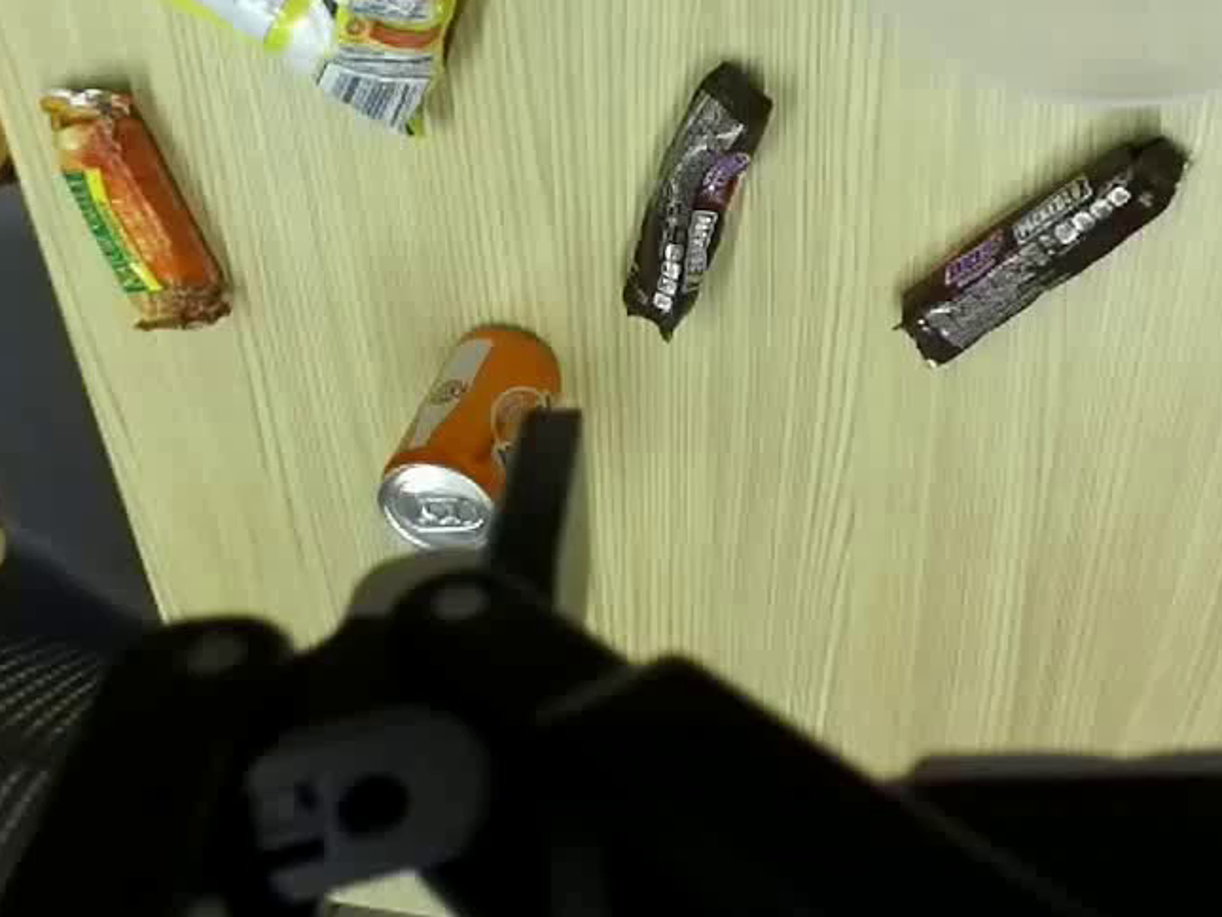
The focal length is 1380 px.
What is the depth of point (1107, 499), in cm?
65.5
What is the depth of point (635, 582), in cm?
74.3
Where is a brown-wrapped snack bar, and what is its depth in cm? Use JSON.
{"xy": [1054, 237], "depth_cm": 55.7}
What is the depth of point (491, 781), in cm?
10.3
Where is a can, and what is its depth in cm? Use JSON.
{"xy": [499, 379], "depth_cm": 62.7}
